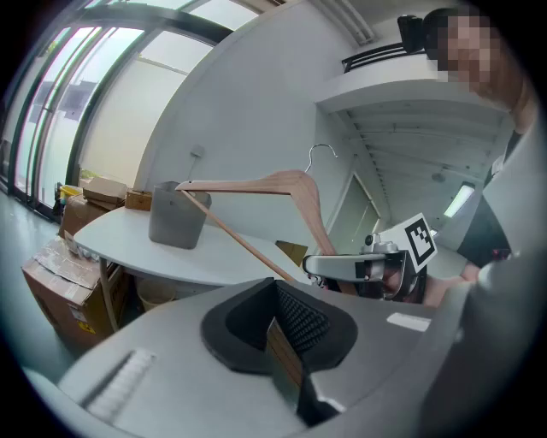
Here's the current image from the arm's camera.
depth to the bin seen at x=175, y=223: 466 mm
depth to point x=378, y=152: 1761 mm
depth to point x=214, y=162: 934 mm
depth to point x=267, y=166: 1176 mm
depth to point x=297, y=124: 1175 mm
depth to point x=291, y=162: 1291 mm
